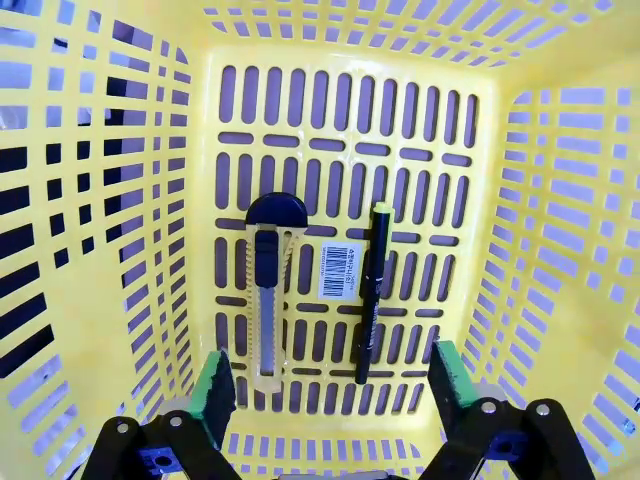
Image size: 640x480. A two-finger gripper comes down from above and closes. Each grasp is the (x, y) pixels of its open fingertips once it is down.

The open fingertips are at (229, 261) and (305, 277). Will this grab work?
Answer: Yes

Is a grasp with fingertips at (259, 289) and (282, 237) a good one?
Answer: No

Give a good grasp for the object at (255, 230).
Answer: [[221, 267], [314, 280]]

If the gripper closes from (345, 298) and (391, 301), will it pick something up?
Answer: Yes

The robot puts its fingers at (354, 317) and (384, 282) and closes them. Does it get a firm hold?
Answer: No

